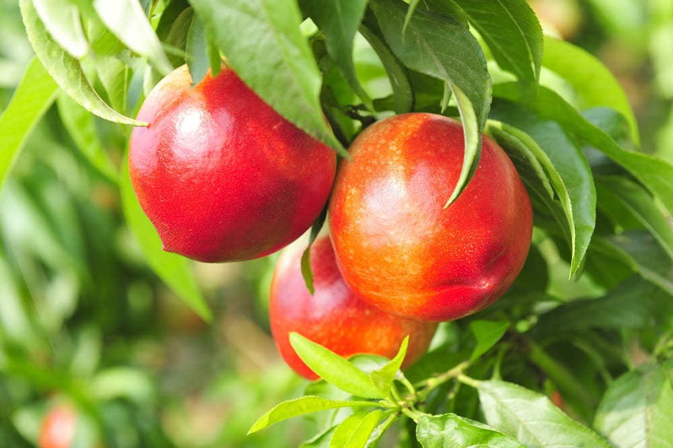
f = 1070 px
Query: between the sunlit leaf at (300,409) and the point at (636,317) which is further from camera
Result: the point at (636,317)
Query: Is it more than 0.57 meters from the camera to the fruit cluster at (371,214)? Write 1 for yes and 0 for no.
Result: 0
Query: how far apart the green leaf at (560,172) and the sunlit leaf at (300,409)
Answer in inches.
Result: 4.5 inches
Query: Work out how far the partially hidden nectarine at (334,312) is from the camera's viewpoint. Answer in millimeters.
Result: 389 millimeters
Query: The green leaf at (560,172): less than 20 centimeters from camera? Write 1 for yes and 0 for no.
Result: 0
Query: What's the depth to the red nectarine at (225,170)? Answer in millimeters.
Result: 320 millimeters
